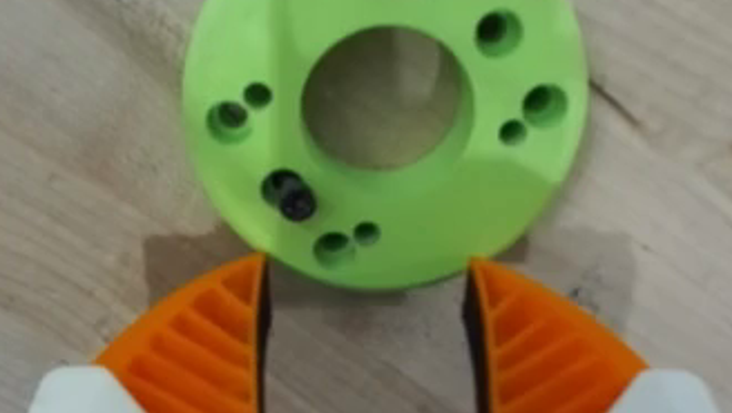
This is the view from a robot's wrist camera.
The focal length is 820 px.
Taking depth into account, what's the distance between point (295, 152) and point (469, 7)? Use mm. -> 49 mm or so.
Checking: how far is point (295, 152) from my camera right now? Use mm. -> That's 185 mm.
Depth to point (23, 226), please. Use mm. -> It's 203 mm away.
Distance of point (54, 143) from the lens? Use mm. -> It's 197 mm away.
